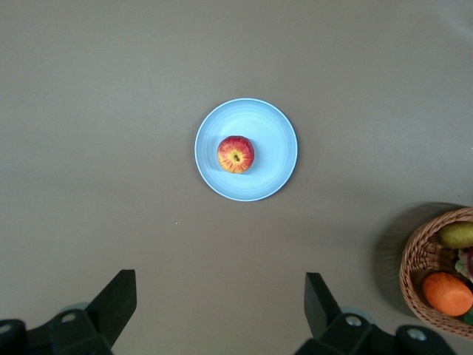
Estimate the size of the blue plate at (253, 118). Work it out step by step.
Real size ≈ 20.0 cm
Edge pixels: (194, 149), (297, 149)
Size in the image = 297 - 194 = 103 px
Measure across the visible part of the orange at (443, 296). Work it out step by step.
Real size ≈ 6.8 cm
Edge pixels: (433, 307), (460, 280)
Size in the image = √((460 - 433)² + (307 - 280)²) = 38 px
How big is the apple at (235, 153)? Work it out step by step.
Real size ≈ 6.7 cm
Edge pixels: (235, 135), (235, 172)
Size in the image = 172 - 135 = 37 px
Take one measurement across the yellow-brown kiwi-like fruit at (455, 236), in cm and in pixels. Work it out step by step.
Real size ≈ 4.9 cm
Edge pixels: (455, 222), (455, 248)
Size in the image = 248 - 222 = 26 px
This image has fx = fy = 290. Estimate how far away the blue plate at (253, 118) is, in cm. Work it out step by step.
Distance = focal length · real size / size in the image = 290 · 20.0 / 103 = 56.3 cm
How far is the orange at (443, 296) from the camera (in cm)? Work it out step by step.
Distance = focal length · real size / size in the image = 290 · 6.8 / 38 = 51.9 cm
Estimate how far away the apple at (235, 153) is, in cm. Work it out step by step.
Distance = focal length · real size / size in the image = 290 · 6.7 / 37 = 52.5 cm
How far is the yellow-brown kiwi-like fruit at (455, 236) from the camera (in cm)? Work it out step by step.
Distance = focal length · real size / size in the image = 290 · 4.9 / 26 = 54.7 cm
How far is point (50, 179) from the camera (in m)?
0.617
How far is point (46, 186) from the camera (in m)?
0.620
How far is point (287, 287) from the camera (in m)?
0.608
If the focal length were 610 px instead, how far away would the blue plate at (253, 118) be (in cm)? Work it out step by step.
Distance = focal length · real size / size in the image = 610 · 20.0 / 103 = 118.4 cm
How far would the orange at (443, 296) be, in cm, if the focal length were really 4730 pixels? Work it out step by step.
Distance = focal length · real size / size in the image = 4730 · 6.8 / 38 = 846.4 cm
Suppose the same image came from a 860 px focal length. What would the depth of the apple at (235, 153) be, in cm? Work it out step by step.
Distance = focal length · real size / size in the image = 860 · 6.7 / 37 = 155.7 cm
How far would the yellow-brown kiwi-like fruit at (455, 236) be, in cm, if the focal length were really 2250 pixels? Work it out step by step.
Distance = focal length · real size / size in the image = 2250 · 4.9 / 26 = 424.0 cm
